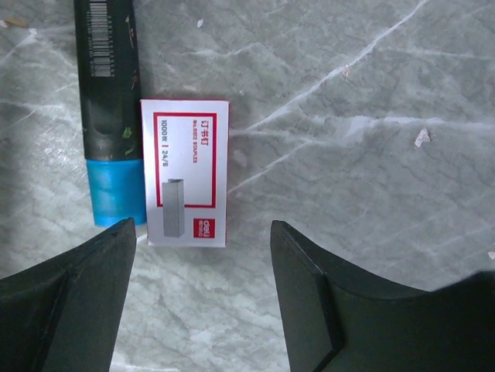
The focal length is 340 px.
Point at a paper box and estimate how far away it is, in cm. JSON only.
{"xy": [184, 124], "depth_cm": 14.3}
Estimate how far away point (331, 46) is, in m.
0.146
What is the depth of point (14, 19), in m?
0.146
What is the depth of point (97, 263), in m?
0.101
